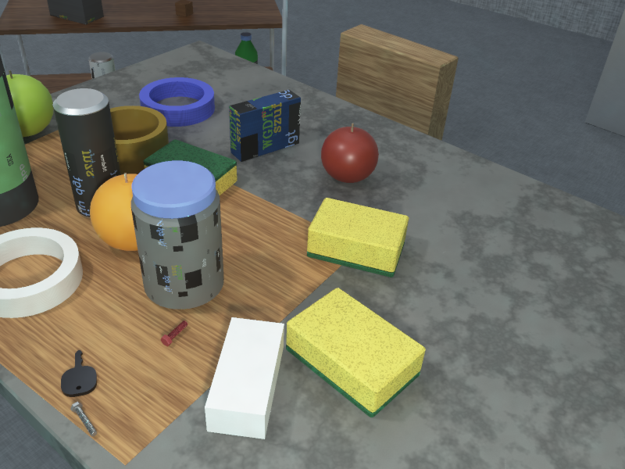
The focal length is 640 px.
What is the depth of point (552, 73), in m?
2.705
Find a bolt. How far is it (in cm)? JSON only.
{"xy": [173, 334], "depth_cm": 56.7}
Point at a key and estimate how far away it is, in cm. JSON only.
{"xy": [79, 378], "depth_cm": 52.8}
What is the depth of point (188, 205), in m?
0.527
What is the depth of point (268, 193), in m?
0.756
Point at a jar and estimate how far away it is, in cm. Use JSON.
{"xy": [178, 234], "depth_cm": 53.8}
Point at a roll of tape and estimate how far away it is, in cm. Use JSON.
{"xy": [180, 90], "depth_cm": 93.1}
